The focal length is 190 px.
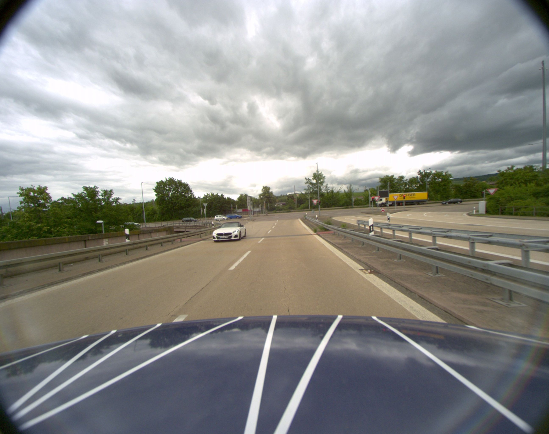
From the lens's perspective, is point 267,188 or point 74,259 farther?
point 267,188

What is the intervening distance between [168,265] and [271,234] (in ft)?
34.7

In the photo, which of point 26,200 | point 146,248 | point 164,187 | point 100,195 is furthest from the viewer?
point 164,187

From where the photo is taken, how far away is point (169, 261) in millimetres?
8064

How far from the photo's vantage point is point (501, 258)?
18.0ft

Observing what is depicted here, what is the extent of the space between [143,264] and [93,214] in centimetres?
3134

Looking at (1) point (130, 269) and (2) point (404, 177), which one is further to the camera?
(2) point (404, 177)

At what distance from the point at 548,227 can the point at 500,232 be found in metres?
4.87

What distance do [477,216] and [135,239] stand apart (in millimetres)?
35281

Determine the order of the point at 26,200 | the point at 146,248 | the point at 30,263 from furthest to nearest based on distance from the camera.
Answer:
the point at 26,200
the point at 146,248
the point at 30,263

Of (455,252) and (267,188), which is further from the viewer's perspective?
(267,188)

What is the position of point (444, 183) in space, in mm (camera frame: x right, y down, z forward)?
(53771, -11387, 61369)

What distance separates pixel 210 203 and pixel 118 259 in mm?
66930

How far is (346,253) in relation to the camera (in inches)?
294

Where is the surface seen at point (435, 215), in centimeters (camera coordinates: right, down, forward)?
(2296, -56, 2766)

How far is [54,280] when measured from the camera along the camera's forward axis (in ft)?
18.3

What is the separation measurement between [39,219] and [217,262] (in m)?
33.1

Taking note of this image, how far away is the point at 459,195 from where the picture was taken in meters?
61.7

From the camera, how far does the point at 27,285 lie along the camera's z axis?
5169 millimetres

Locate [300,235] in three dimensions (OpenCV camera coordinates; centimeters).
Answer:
(195, 122, 1483)

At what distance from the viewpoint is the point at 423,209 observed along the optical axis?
3988 centimetres

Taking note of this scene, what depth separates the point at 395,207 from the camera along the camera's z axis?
2008 inches

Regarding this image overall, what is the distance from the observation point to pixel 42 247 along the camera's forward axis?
626 cm
